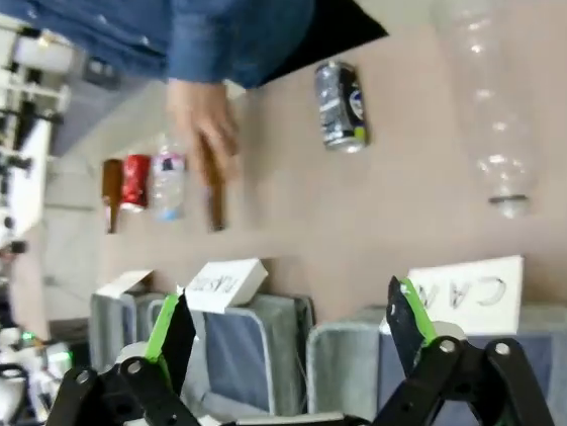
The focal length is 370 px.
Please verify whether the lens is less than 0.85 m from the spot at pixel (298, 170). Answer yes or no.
yes
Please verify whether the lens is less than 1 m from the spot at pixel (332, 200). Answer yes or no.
yes
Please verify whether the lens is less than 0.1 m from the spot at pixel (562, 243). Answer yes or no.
no
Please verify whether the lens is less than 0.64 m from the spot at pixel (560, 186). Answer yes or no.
yes
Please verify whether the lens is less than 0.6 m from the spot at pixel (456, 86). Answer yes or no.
yes
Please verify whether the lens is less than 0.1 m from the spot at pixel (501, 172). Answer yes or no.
no
